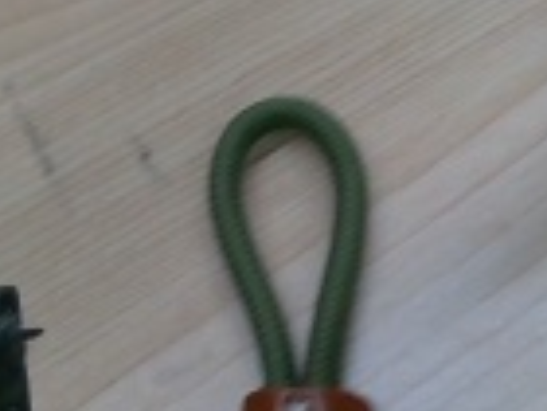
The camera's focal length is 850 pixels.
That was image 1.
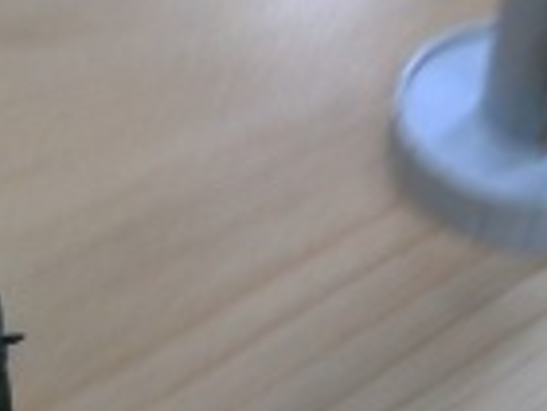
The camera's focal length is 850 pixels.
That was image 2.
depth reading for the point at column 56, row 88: 21.7 cm
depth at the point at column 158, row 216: 18.9 cm
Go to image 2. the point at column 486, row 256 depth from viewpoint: 18.1 cm
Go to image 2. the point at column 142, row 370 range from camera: 16.4 cm
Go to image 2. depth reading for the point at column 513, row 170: 17.8 cm
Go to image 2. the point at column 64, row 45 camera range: 22.8 cm
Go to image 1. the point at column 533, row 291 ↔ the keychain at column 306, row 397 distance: 5.1 cm
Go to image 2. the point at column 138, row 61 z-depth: 22.3 cm
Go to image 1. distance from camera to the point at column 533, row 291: 16.9 cm
